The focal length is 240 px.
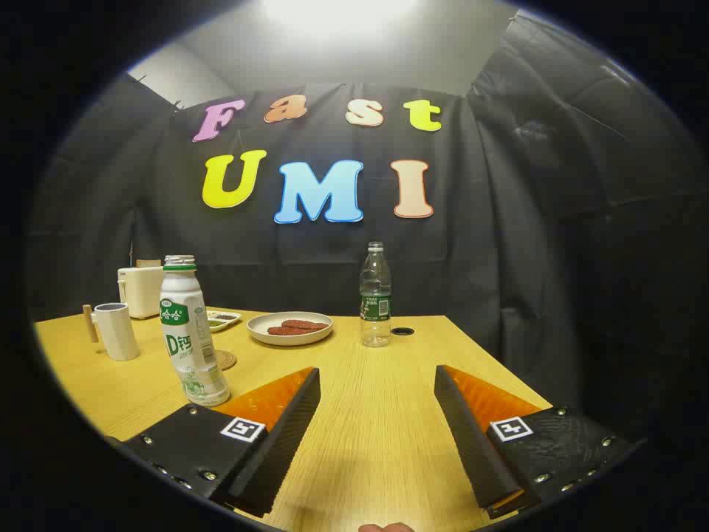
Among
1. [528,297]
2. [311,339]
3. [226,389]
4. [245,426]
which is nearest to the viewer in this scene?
[245,426]

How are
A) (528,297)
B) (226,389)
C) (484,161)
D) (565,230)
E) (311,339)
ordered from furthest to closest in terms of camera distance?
1. (484,161)
2. (528,297)
3. (565,230)
4. (311,339)
5. (226,389)

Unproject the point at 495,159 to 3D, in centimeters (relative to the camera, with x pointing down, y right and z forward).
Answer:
(-52.1, 56.7, 79.4)

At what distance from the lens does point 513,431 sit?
52 millimetres

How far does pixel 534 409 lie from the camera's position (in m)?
0.068

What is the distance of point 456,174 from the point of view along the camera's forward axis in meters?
0.896

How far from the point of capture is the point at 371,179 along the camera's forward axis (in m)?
0.909

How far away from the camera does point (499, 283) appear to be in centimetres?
76.9

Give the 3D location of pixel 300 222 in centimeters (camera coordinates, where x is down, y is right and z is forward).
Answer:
(-18.8, -20.9, 89.5)

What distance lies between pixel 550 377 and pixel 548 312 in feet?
0.833

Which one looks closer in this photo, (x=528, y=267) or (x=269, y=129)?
(x=528, y=267)

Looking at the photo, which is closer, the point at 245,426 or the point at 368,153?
the point at 245,426

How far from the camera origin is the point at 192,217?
89.2cm

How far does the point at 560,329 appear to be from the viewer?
52.2 centimetres

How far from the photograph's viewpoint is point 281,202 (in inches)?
35.25

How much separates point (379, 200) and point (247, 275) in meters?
0.613

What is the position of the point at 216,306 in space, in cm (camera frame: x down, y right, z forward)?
(18.0, -57.6, 87.1)

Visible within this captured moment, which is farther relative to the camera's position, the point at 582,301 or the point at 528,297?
the point at 528,297

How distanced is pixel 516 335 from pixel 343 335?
23.49 inches

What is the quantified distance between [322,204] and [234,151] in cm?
56.5

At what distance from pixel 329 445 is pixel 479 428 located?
17.1 cm

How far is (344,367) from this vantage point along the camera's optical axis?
0.354m

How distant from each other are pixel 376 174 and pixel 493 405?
38.18 inches
